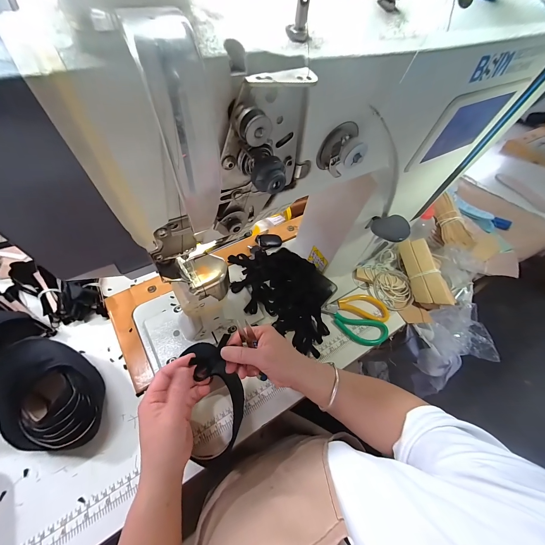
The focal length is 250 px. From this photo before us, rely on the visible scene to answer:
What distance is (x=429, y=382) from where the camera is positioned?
57.0cm

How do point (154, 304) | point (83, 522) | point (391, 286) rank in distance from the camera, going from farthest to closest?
point (391, 286), point (154, 304), point (83, 522)

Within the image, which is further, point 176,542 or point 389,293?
point 389,293

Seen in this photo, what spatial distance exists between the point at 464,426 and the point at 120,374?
0.504 meters

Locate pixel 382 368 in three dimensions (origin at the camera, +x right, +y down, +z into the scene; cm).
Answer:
(44.2, 38.7, 99.4)

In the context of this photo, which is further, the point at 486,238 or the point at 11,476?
the point at 486,238

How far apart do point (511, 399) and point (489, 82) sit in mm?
1584

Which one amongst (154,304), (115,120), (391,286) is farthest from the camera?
(391,286)

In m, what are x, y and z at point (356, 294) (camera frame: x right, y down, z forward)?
(0.182, 0.047, 0.536)

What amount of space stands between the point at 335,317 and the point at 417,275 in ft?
0.620

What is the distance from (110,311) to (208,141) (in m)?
0.433

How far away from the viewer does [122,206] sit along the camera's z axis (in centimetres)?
14.6

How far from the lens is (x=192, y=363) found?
31.5 centimetres

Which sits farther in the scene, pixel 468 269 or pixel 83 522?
pixel 468 269

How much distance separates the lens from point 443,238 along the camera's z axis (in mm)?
547

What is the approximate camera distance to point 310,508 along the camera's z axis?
0.225m

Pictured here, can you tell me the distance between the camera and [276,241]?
57.6 cm

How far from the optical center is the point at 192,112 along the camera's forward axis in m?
0.128

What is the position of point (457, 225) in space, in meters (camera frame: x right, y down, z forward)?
(0.392, -0.100, 0.522)

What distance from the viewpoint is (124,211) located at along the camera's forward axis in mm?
149

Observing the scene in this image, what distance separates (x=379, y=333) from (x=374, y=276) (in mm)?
123

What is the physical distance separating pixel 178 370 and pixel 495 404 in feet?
5.273

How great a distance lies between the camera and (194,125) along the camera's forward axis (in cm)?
13.3
